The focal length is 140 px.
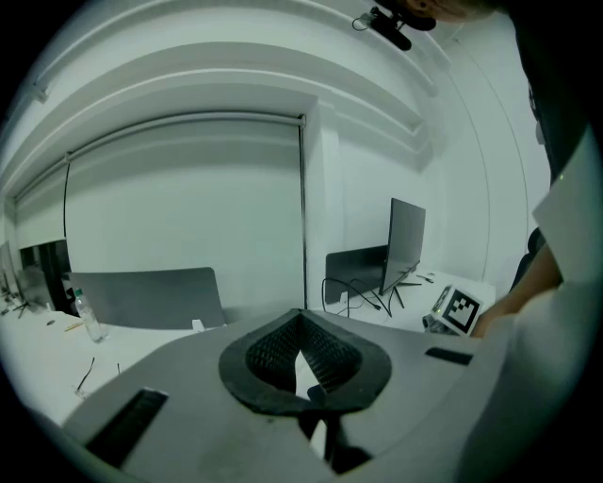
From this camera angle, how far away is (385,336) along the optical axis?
0.176 feet

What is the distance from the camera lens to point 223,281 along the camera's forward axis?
0.685 m

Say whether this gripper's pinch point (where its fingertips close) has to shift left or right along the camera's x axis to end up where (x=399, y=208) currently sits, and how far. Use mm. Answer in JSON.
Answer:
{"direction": "right", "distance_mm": 369}

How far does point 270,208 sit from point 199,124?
2.095 feet

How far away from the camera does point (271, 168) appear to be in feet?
2.346

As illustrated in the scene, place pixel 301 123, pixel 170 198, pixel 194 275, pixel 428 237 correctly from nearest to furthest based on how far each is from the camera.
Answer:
pixel 194 275
pixel 170 198
pixel 301 123
pixel 428 237

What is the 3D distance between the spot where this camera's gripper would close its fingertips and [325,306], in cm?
58.4

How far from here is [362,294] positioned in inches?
26.66

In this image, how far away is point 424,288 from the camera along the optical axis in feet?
2.114

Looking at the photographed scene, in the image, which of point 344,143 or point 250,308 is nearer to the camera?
point 344,143

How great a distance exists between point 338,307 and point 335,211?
1.435ft

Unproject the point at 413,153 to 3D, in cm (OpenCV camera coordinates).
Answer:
(94.0, -71.4, 87.1)

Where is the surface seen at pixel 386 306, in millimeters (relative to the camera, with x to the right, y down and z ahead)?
(405, 306, 558)

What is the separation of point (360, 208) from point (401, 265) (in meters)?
0.346

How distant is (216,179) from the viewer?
2.055 feet

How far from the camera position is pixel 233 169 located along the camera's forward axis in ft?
2.129

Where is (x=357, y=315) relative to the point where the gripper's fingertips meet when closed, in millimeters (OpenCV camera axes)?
(238, 265, 419)

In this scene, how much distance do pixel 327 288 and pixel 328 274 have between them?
0.061 m

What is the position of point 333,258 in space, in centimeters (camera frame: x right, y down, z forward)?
(14.2, 7.5, 57.7)

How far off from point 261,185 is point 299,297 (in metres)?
0.691

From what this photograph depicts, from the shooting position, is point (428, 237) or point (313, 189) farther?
point (428, 237)

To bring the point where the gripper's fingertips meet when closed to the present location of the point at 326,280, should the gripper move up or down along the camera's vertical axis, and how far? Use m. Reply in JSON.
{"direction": "down", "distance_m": 0.120}

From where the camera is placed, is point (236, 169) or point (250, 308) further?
point (250, 308)

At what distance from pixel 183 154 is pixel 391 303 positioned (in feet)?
4.201

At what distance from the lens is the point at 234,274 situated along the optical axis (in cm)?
70.2

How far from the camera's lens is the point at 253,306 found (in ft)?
2.470

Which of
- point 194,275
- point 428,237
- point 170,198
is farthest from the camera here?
point 428,237
